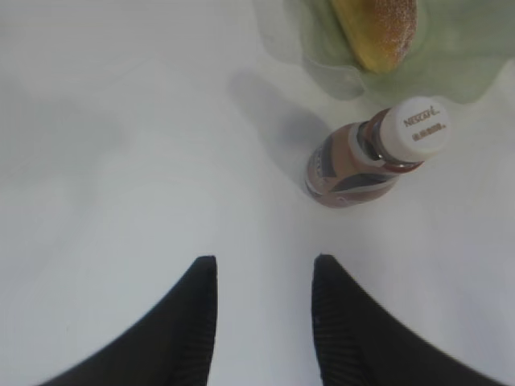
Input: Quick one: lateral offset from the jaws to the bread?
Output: right 9.6 centimetres
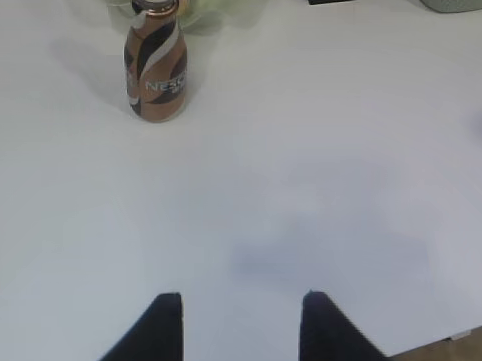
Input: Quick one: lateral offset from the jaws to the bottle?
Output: left 7.0 centimetres
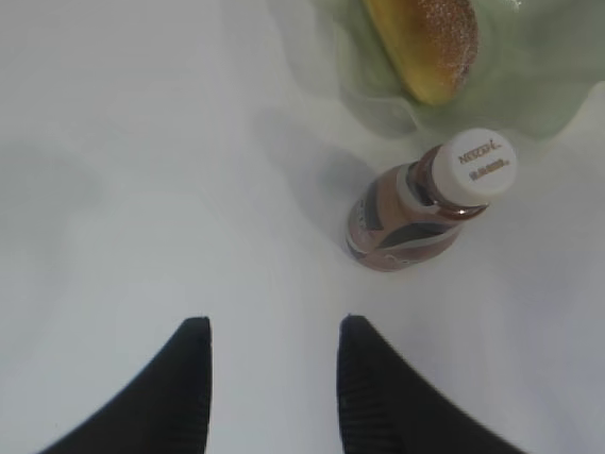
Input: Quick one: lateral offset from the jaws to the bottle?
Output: right 7.1 centimetres
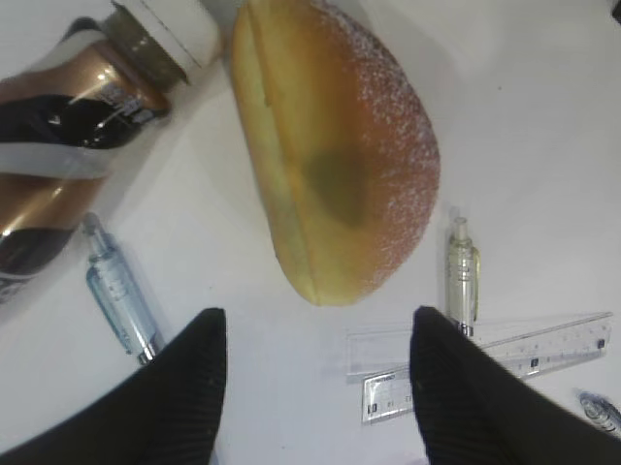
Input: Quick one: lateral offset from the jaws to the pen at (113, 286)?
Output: left 8.1 centimetres
